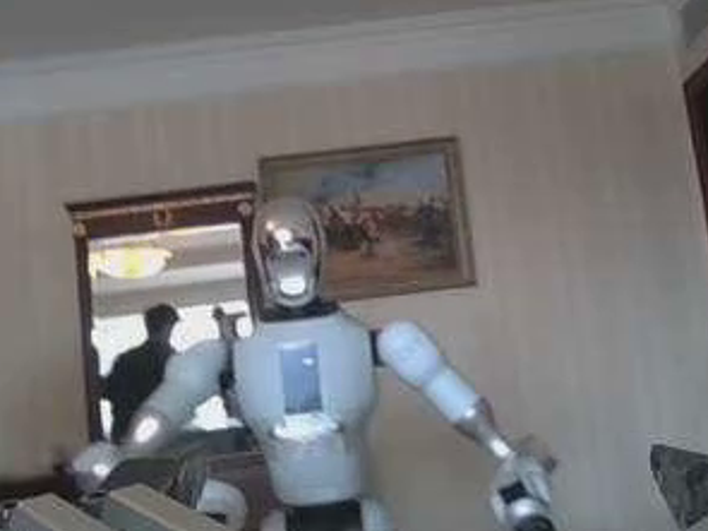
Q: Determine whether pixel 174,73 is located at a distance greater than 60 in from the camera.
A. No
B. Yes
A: B
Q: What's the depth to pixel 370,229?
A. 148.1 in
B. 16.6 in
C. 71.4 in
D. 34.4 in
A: A
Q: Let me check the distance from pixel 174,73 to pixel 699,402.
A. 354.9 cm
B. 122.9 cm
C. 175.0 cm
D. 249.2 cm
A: D
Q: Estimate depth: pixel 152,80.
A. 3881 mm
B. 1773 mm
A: A
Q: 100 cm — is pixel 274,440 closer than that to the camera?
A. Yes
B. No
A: B
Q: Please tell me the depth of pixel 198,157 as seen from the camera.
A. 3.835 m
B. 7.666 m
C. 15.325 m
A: A
